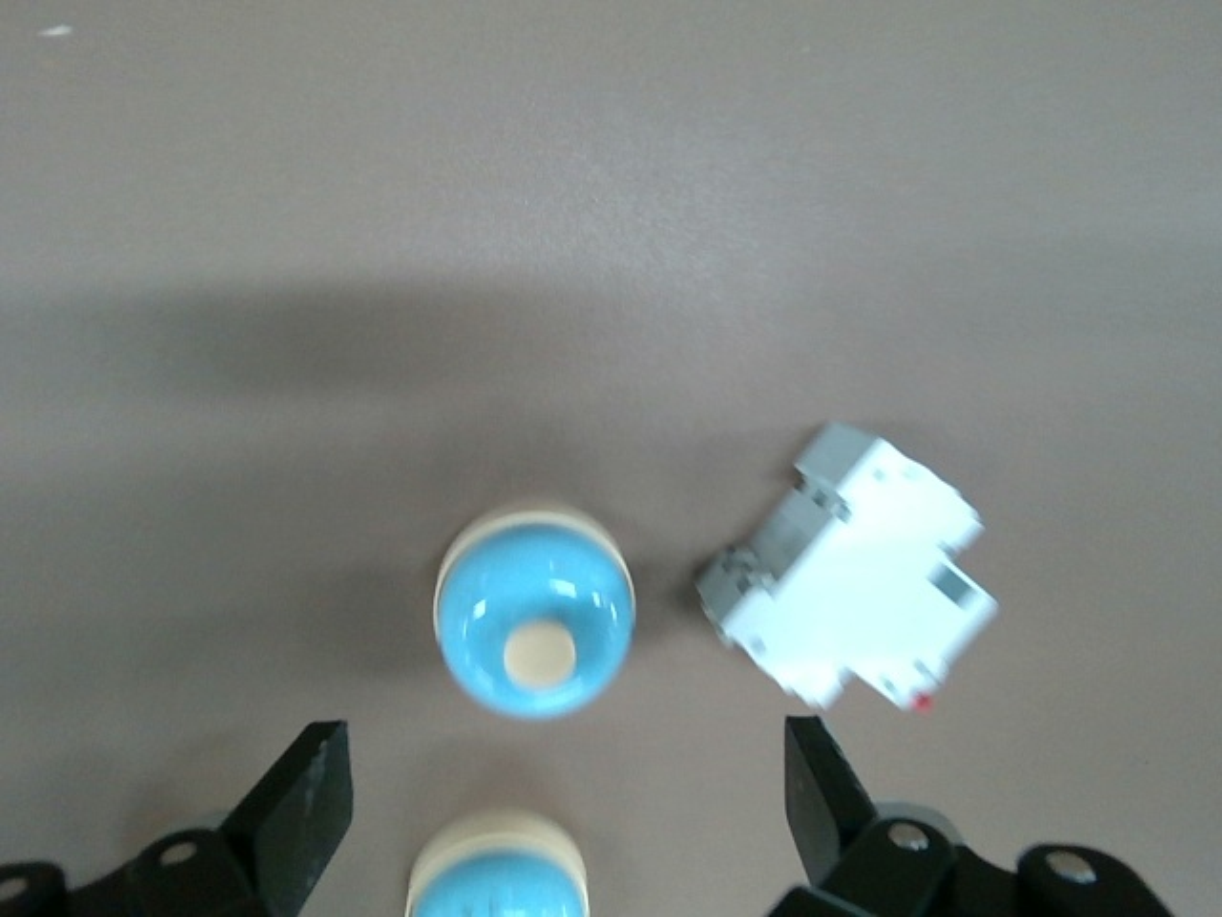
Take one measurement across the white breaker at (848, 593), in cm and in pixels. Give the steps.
True size ≈ 7.6 cm
Endpoints: (779, 682), (939, 479)
Size in the image = √((939 - 779)² + (682 - 479)²) = 258 px
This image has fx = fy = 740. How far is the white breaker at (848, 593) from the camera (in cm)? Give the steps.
Depth = focal length × true size / size in the image = 740 × 7.6 / 258 = 21.8 cm
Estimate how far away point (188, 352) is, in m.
0.212
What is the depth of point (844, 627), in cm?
22.1
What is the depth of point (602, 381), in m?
0.229
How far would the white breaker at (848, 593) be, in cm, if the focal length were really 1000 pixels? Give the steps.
Depth = focal length × true size / size in the image = 1000 × 7.6 / 258 = 29.5 cm
